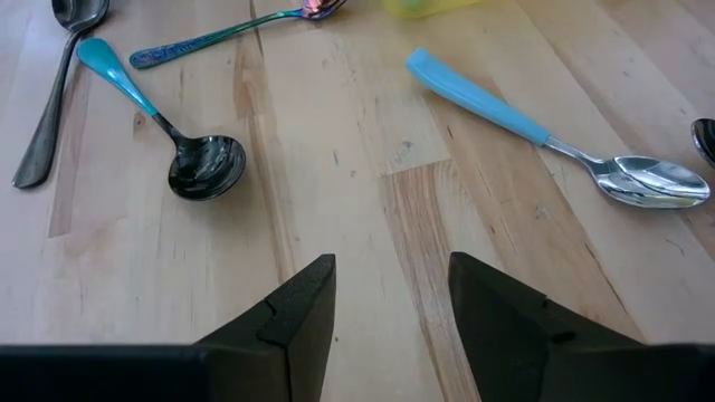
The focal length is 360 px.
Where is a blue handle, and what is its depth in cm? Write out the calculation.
Pixel: (430, 72)
Edges: (410, 58), (543, 145)
Size in pixels = √((543 − 410)² + (145 − 58)²) = 159 px
Real size ≈ 8.6 cm
Distance from the camera = focal length × real size ÷ size in pixels = 360 × 8.6 ÷ 159 = 19.5 cm
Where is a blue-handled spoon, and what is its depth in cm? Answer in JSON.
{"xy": [209, 161], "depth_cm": 18.4}
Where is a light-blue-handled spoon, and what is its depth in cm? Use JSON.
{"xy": [646, 182], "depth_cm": 16.1}
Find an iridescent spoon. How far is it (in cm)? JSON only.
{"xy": [160, 54], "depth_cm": 24.7}
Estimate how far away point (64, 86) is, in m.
0.245
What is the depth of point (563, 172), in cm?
18.2
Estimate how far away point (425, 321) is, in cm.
15.6
